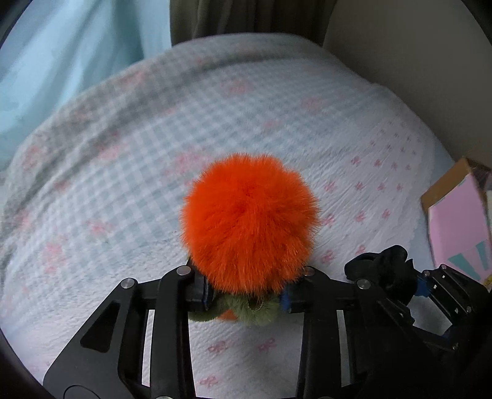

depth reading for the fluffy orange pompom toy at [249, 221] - 2.7 inches
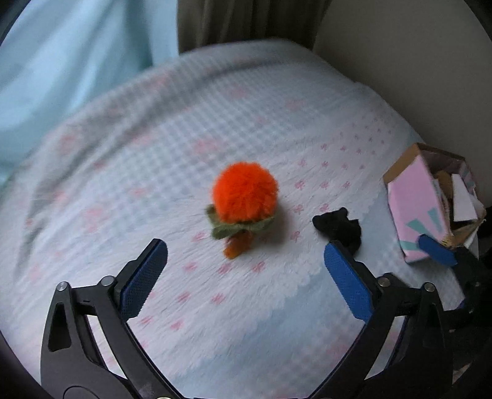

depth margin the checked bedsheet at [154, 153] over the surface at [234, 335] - 3.8 inches
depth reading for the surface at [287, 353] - 6.5 inches
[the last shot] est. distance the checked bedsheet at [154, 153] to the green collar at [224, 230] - 6.7 inches
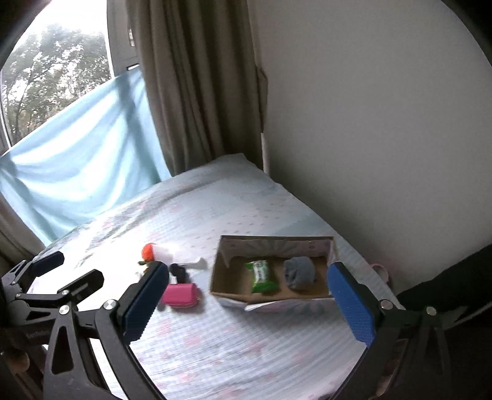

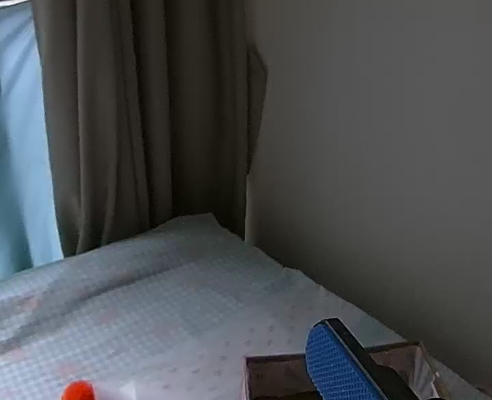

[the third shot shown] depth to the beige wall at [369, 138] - 17.6 inches
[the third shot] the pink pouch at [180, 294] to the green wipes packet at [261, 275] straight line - 8.7 inches
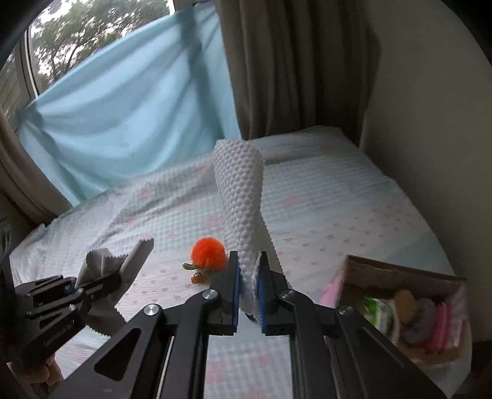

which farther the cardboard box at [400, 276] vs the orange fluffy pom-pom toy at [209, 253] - the orange fluffy pom-pom toy
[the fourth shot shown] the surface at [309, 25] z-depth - 36.7 inches
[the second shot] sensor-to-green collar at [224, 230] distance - 8.0 inches
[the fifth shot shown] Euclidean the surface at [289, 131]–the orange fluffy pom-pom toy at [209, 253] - 23.0 inches
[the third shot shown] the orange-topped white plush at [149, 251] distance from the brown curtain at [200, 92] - 28.4 inches
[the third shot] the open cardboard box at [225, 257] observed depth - 19.8 inches
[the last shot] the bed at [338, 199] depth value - 17.2 inches
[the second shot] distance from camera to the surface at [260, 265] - 8.4 inches
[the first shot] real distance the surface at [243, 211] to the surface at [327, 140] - 7.7 inches
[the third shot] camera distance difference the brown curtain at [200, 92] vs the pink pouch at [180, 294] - 11.9 inches
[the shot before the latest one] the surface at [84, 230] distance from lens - 38.7 inches
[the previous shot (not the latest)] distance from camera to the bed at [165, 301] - 36.1 inches
